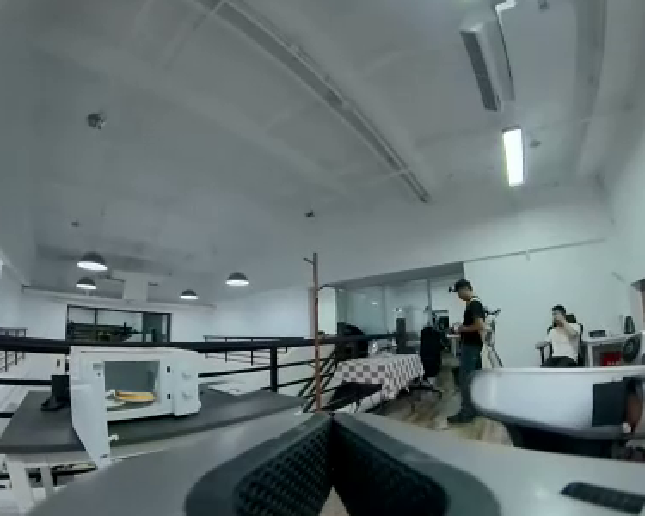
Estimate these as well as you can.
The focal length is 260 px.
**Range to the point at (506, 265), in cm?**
366.5 centimeters

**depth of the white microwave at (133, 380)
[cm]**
83.3 centimeters

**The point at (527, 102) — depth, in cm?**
224.2 centimeters

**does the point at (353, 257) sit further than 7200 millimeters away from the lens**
no

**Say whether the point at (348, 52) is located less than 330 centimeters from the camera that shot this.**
yes

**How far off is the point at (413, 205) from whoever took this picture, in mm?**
4722 millimeters

